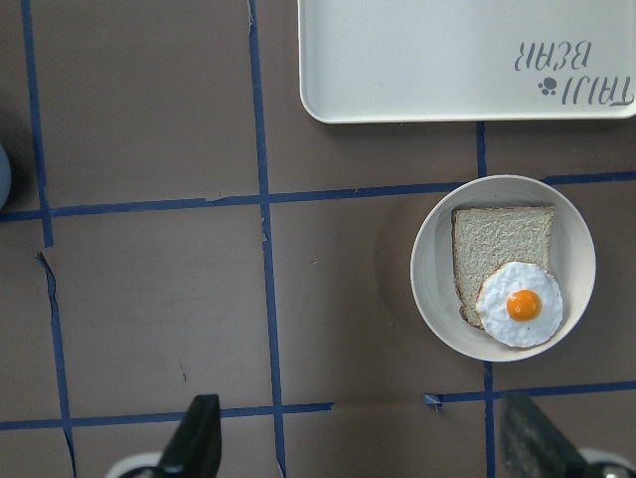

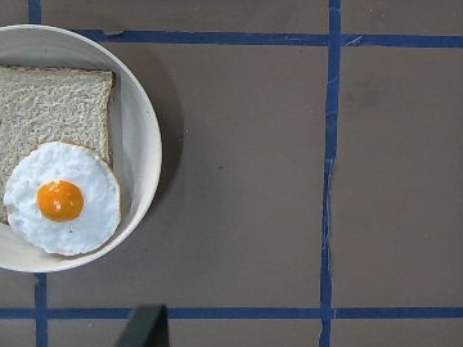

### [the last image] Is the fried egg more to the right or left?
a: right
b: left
b

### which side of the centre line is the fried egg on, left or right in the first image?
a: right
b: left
a

